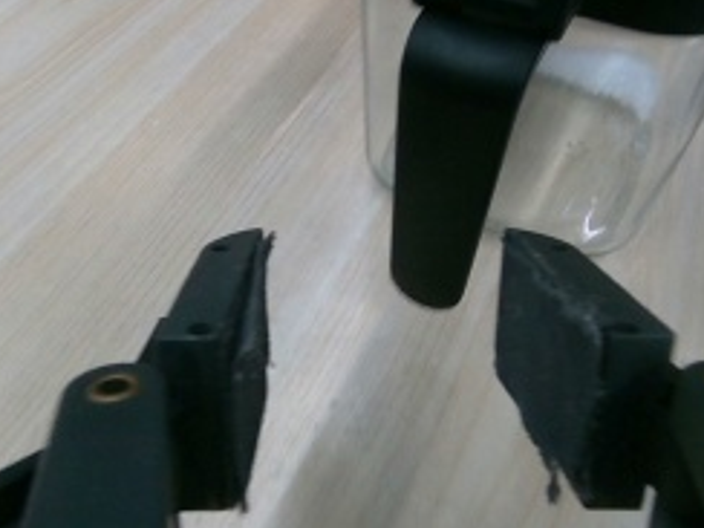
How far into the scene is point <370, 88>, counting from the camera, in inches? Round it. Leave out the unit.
6
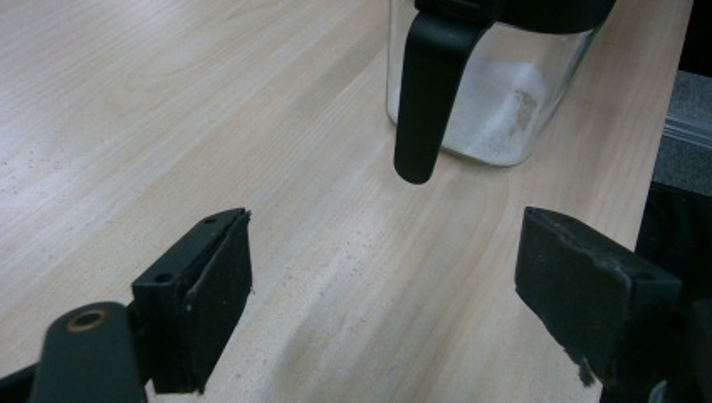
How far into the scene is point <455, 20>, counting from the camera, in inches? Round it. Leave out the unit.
4
